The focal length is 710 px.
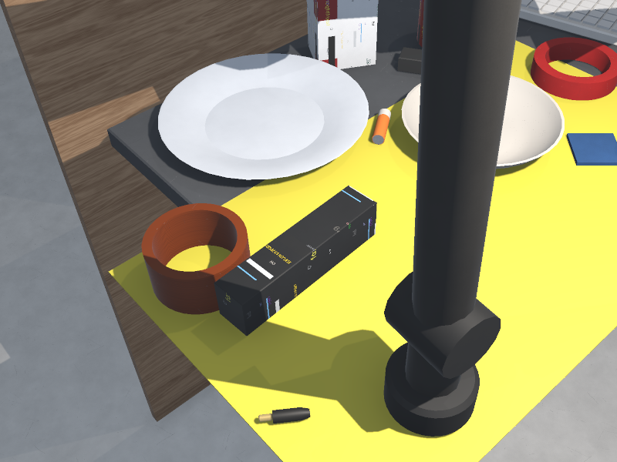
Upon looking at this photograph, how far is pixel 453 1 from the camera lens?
29.5cm

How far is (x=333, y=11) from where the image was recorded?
844 mm

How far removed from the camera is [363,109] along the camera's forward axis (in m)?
0.807

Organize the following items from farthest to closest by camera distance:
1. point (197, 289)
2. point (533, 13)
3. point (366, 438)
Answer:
point (533, 13) > point (197, 289) > point (366, 438)

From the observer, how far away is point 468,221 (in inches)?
15.34

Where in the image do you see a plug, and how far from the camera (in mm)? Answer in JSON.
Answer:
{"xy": [286, 415], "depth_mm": 548}

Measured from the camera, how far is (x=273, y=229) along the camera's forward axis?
70.4cm

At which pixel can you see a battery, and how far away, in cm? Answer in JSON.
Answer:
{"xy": [381, 126], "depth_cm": 79.2}

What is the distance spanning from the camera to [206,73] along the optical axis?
34.34 inches

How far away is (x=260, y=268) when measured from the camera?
610mm

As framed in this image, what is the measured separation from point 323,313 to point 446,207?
269mm

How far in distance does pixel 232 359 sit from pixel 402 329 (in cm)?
17.4

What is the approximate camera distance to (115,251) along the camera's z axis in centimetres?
122.1

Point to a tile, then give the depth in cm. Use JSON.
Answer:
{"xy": [593, 148], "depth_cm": 76.8}

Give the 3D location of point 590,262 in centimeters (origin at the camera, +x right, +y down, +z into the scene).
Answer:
(26.3, 2.9, 66.1)

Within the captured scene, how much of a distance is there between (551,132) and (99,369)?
1.280 m

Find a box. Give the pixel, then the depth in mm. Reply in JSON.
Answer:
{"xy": [295, 259], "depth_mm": 616}

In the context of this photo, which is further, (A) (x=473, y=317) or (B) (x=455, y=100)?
(A) (x=473, y=317)

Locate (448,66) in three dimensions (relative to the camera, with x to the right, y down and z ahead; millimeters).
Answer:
(63, -74, 318)

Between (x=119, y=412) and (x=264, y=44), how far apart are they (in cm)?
91.4

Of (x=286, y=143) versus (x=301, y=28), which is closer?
(x=286, y=143)
